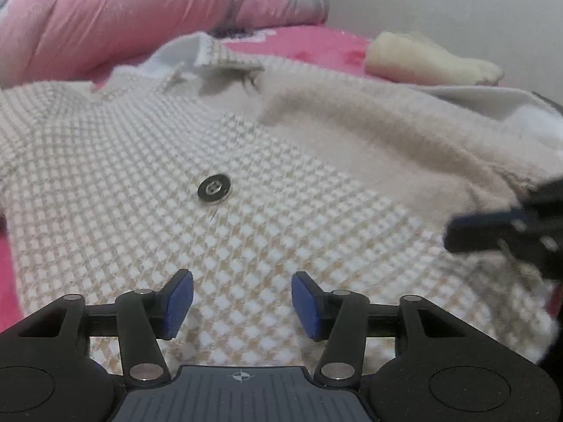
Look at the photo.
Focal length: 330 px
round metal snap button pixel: 213,189
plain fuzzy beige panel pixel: 363,142
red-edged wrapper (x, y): not found
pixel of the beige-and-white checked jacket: 138,194
